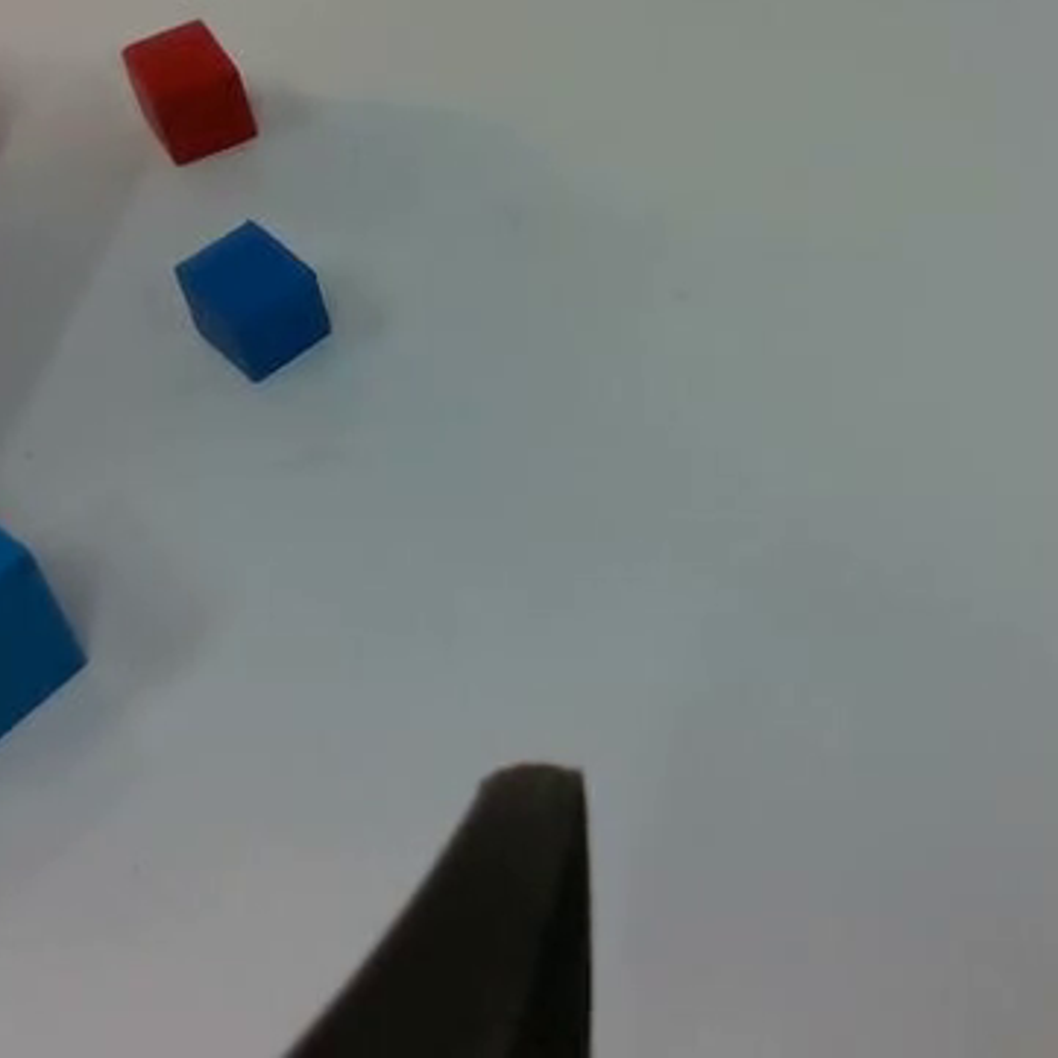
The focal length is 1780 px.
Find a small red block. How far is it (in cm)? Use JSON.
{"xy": [189, 89], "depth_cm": 56.0}
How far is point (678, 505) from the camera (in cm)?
48.5
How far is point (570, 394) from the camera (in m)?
0.512
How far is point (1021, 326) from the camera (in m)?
0.526
